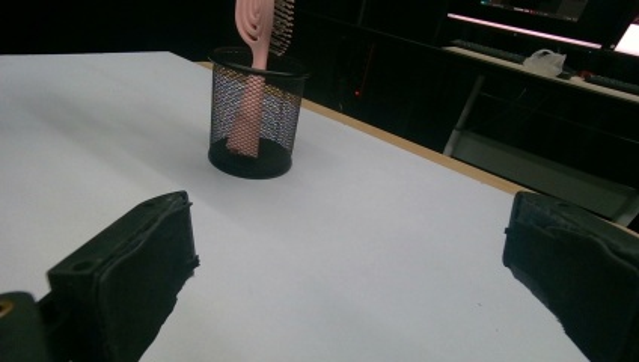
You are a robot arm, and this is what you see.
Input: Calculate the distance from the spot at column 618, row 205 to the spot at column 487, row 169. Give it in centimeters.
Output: 54.0 cm.
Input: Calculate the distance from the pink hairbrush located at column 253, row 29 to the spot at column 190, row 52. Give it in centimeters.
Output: 116.1 cm.
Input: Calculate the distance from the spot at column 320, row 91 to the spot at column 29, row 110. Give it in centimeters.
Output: 142.8 cm.
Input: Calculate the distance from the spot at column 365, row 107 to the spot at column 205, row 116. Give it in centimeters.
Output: 169.0 cm.
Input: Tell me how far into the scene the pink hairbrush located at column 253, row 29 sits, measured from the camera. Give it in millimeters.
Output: 306 mm.
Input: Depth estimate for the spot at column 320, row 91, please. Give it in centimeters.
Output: 166.8 cm.
